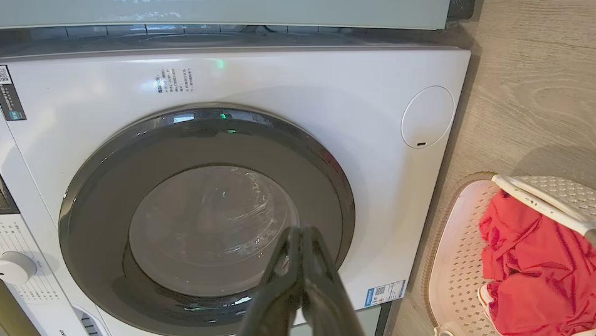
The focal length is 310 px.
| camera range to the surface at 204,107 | 16.1in |
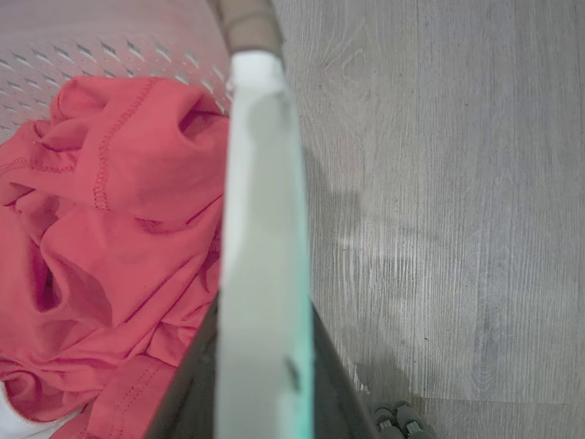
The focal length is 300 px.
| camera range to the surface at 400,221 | 14.1in |
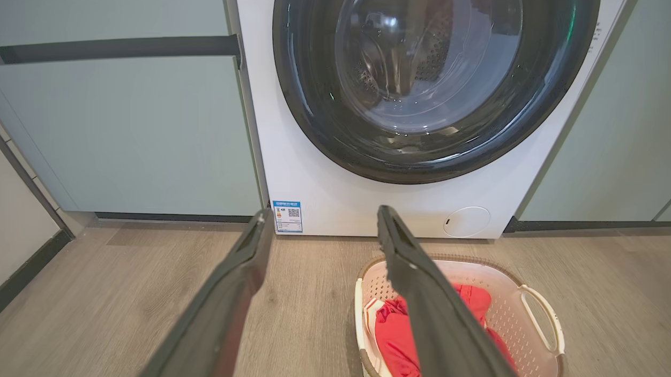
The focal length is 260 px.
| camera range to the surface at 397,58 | 17.5in |
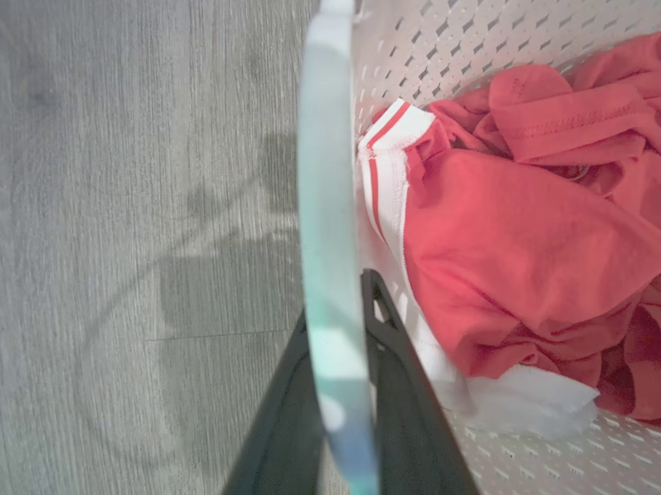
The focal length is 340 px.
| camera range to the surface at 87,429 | 9.2in |
